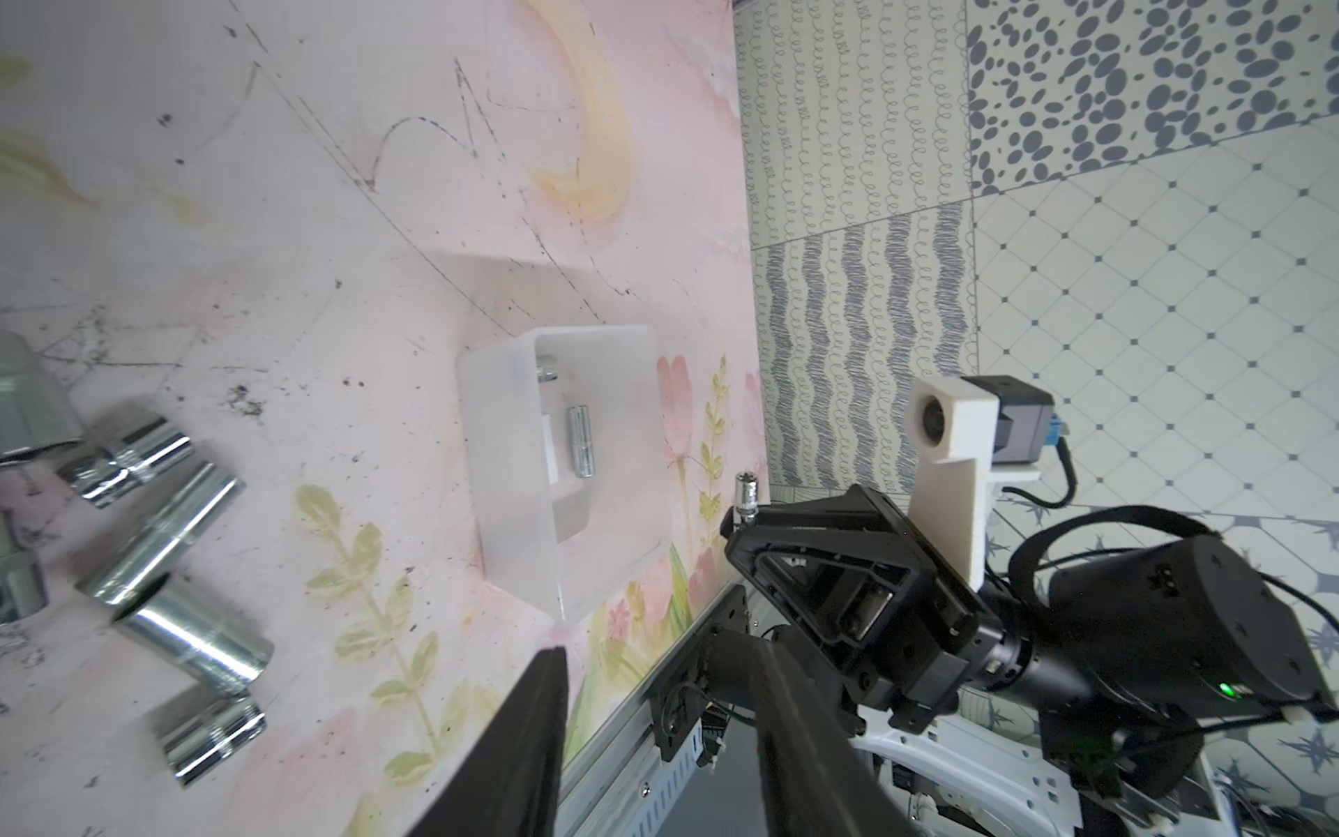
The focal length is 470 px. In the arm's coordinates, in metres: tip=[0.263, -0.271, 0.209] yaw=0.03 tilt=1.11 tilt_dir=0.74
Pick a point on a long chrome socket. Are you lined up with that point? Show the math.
Long chrome socket: at (174, 620)
Going straight down, the gripper lands at: (282, 577)
Gap right in the picture: about -0.035 m
Gap up in the picture: about -0.007 m
Picture right, in the arm's axes = (cos(yaw), sin(yaw)) = (cos(0.03), sin(0.03)) = (1.000, 0.030)
Picture up, in the arm's axes = (-sin(yaw), cos(yaw)) = (-0.030, 1.000)
Move = gap right * picture right + gap up * picture up = -0.035 * (1.000, 0.030) + (-0.007) * (-0.030, 1.000) = (-0.035, -0.008) m
New position = tip + move = (0.263, -0.271) + (-0.035, -0.008) = (0.228, -0.279) m
Distance to move = sqrt((-0.035)^2 + (-0.008)^2) = 0.036 m
Lined up (within 0.02 m)? 0.036 >= 0.02, so no
